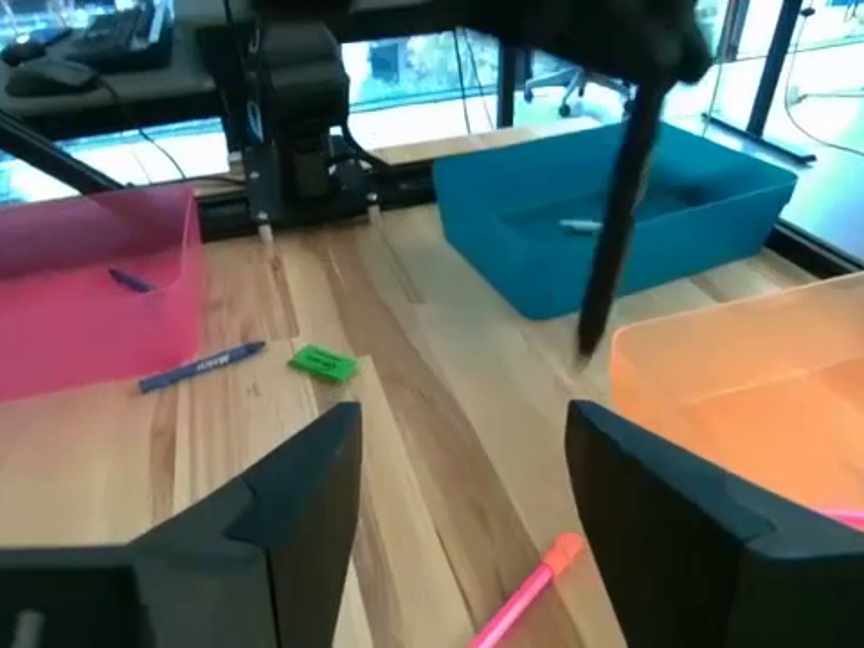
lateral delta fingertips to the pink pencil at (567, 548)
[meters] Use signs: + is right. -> 0.064
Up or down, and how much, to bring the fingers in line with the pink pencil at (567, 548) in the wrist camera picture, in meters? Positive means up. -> -0.147
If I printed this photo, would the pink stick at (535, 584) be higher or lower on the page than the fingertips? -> lower
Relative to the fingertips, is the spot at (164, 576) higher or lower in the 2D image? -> lower
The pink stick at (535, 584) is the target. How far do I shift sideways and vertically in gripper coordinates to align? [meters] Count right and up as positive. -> 0.044, -0.150
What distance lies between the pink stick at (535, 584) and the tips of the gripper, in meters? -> 0.193
